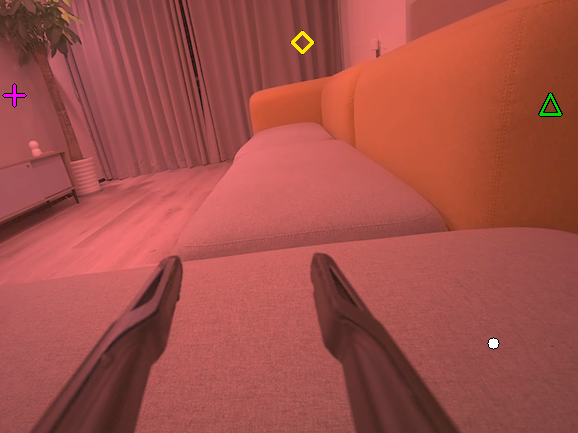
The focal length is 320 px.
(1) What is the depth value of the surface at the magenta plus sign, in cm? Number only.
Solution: 257.8
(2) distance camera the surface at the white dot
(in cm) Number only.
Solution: 26.0
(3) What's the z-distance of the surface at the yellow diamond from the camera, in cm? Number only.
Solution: 341.3
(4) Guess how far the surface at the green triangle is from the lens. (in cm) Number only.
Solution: 51.8
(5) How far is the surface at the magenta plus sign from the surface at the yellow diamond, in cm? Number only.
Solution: 280.6
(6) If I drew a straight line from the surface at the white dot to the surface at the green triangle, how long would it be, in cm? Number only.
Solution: 42.9
